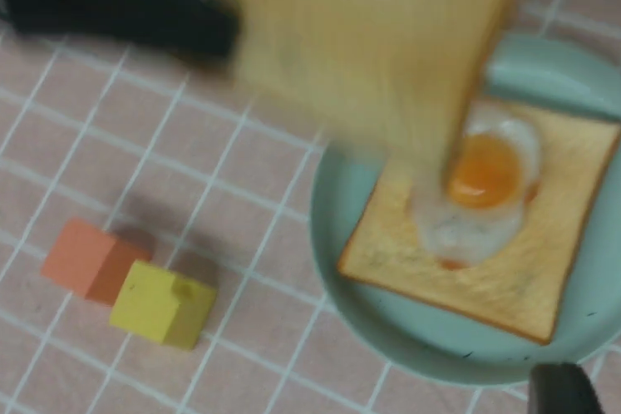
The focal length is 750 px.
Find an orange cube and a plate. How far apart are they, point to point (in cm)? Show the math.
Orange cube: pixel (91, 258), depth ≈ 41.2 cm
Plate: pixel (545, 73), depth ≈ 41.0 cm
Gap across the image ≈ 26.7 cm
Depth gap = 41.2 − 41.0 = 0.2 cm
Total distance = √(gap across the image² + depth gap²) = √(26.7² + 0.2²) = 26.7 cm
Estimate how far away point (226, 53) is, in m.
0.291
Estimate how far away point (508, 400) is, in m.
0.377
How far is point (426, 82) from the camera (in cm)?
26.5
